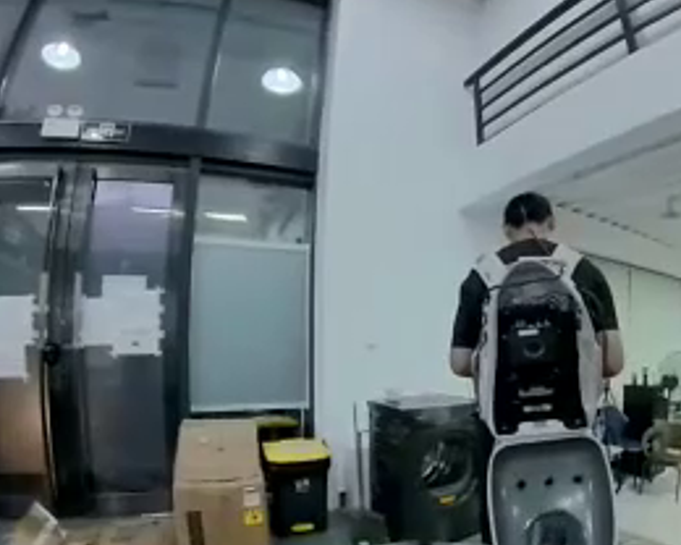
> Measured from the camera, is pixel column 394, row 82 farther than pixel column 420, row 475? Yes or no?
Yes
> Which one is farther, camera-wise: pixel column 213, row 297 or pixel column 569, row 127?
Pixel column 213, row 297
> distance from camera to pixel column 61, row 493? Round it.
Approximately 223 centimeters
